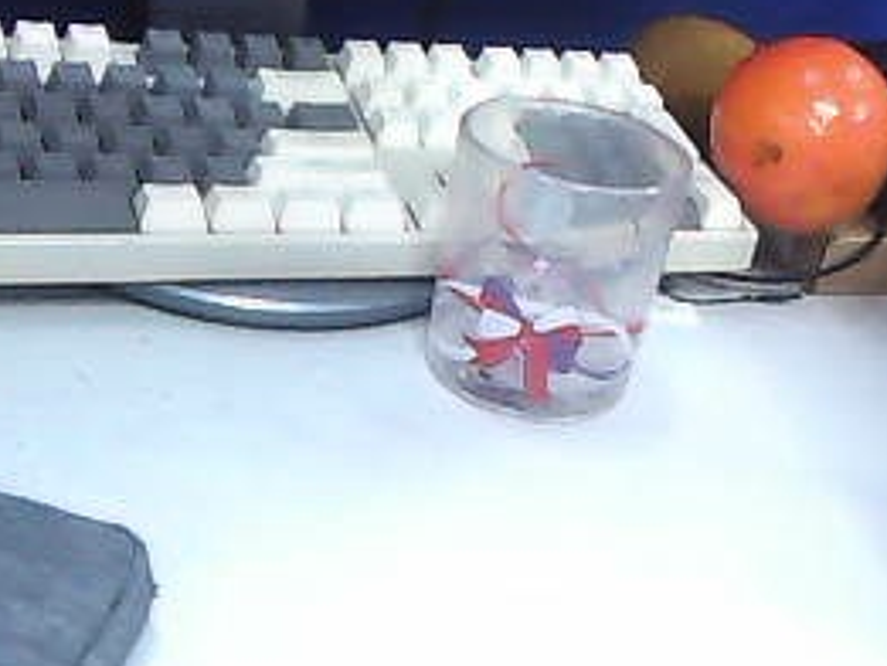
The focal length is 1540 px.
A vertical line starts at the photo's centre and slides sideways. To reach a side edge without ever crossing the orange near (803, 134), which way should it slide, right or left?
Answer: Left
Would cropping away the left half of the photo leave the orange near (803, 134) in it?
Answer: Yes
